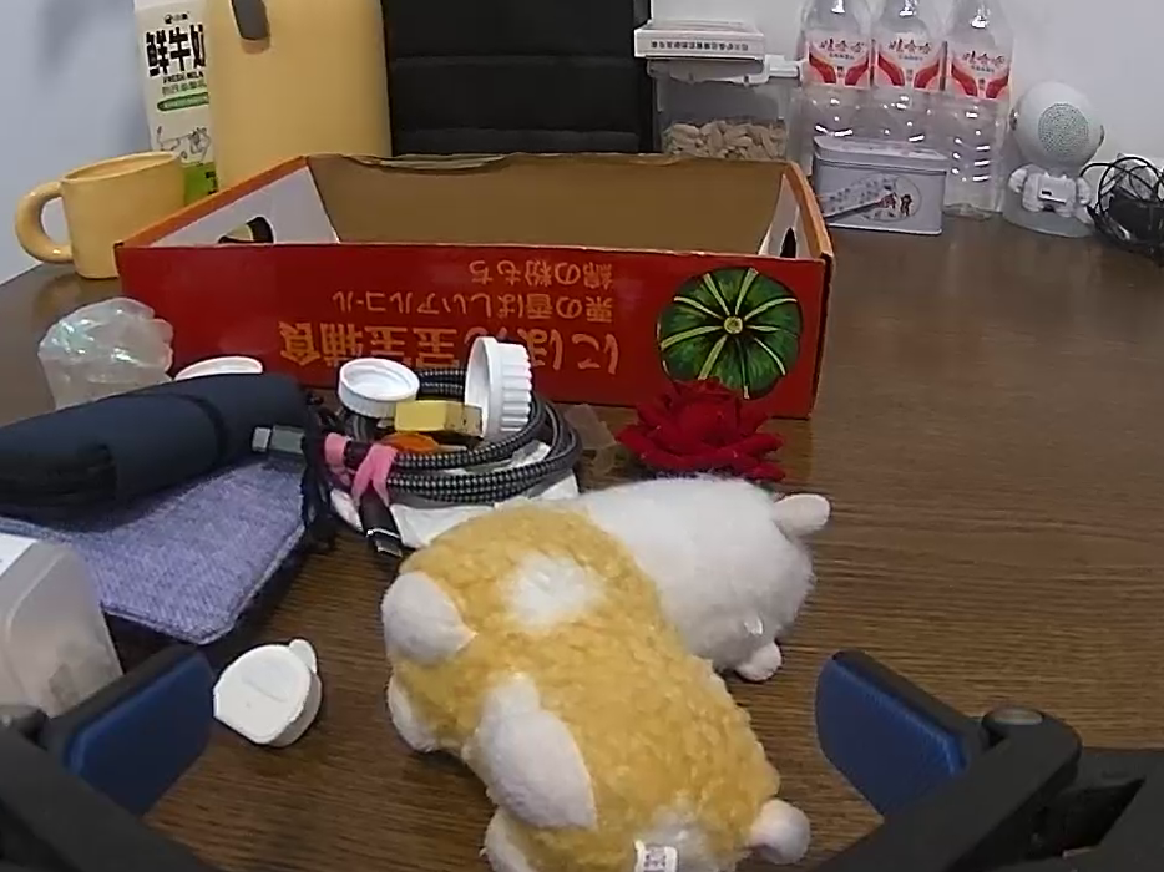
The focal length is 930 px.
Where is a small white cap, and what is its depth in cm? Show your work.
Position in the image: (374, 385)
Opposite edges: (337, 382), (416, 395)
Size in pixels = √((416 − 337)² + (395 − 382)²) = 80 px
Actual size ≈ 3.0 cm
Distance = focal length × actual size ÷ size in pixels = 930 × 3.0 ÷ 80 = 34.9 cm
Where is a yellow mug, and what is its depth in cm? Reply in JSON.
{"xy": [111, 199], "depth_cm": 59.8}
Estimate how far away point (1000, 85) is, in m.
0.662
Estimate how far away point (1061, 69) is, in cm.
68.7
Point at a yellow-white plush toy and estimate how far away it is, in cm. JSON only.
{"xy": [540, 660], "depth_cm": 18.2}
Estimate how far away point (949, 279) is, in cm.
56.0
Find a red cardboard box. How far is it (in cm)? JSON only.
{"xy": [637, 278], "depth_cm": 36.5}
